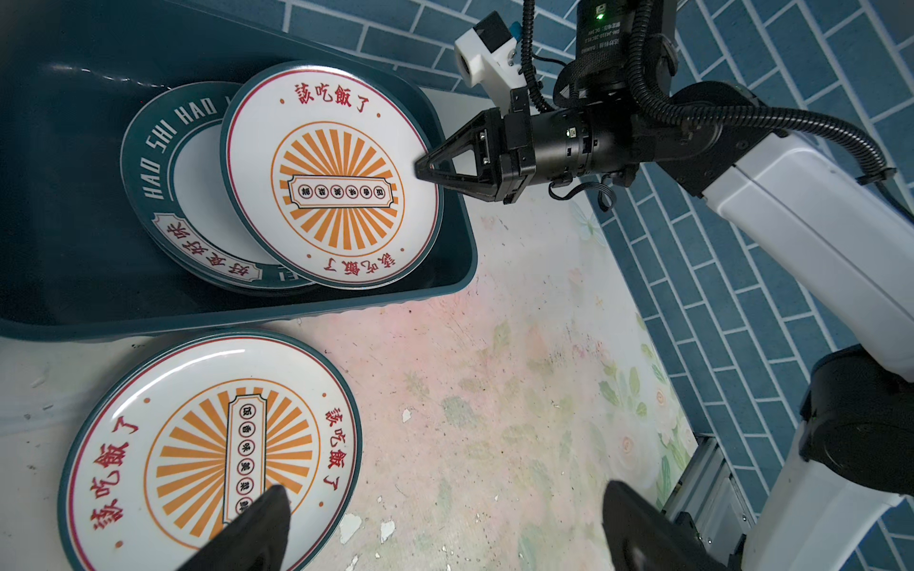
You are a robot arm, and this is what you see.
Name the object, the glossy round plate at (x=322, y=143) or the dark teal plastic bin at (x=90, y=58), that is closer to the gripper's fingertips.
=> The glossy round plate.
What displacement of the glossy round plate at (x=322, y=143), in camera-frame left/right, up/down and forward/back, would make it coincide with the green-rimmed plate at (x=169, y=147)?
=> Left: 0.101 m, down: 0.026 m and back: 0.048 m.
